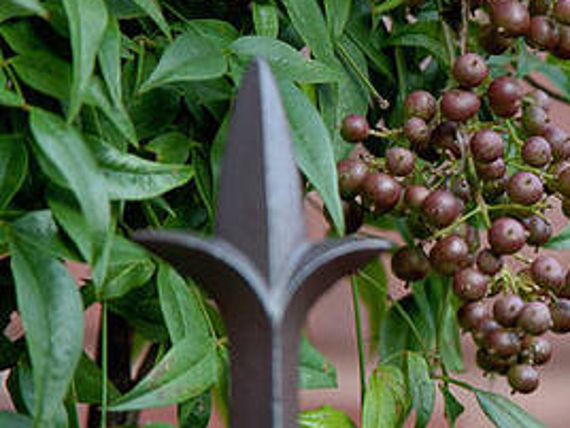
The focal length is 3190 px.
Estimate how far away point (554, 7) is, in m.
0.695
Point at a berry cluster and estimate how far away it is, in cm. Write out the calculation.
Position in the image: (483, 205)
Edge pixels: (428, 90), (547, 358)
Span in the image = √((547 − 428)² + (358 − 90)²) = 293 px
Actual span ≈ 6.3 cm
Depth = focal length × actual span ÷ span in the image = 3190 × 6.3 ÷ 293 = 68.6 cm
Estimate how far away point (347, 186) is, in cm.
68.2
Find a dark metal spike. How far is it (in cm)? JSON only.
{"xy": [260, 269], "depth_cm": 66.0}
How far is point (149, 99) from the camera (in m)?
0.691
